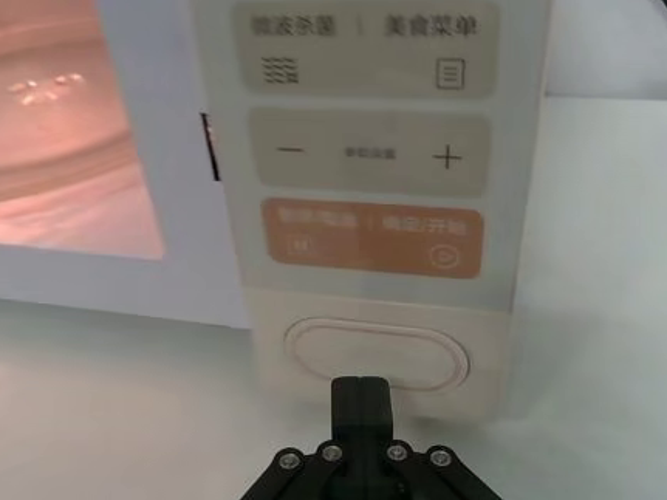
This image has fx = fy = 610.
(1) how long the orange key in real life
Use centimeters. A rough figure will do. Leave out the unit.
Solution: 6
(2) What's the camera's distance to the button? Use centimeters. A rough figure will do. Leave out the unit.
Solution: 19
